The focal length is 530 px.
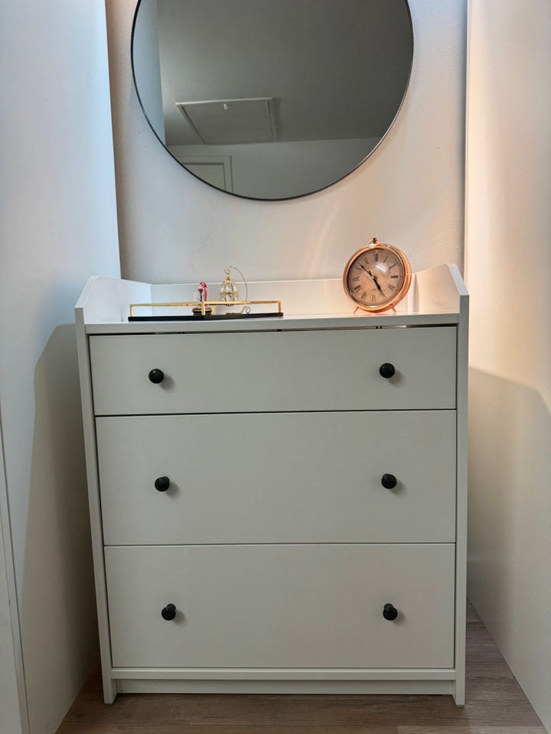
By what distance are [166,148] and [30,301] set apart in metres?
0.68

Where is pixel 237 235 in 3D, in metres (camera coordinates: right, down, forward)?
(-0.11, -0.37, 1.51)

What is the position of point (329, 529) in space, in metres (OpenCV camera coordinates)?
(0.11, 0.33, 1.09)

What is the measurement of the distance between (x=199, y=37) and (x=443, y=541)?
1.40m

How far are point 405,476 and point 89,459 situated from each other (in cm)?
65

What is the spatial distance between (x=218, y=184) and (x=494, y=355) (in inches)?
34.1

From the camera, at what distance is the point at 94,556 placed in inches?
43.7

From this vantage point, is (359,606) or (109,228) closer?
(359,606)

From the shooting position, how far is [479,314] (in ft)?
4.53

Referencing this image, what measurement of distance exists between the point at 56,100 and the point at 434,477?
1133mm

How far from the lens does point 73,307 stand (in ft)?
4.04

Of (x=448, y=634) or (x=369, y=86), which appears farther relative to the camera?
(x=369, y=86)

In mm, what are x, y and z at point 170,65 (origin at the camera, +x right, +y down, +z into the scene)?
(-286, -820, 1449)

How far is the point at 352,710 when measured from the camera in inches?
44.2

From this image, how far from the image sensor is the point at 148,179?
151 centimetres

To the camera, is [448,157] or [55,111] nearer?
[55,111]

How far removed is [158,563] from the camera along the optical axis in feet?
3.67

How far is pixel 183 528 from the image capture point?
1108 millimetres

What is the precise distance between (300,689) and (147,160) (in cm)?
140

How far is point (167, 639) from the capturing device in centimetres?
113

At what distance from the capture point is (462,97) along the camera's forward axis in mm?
1442
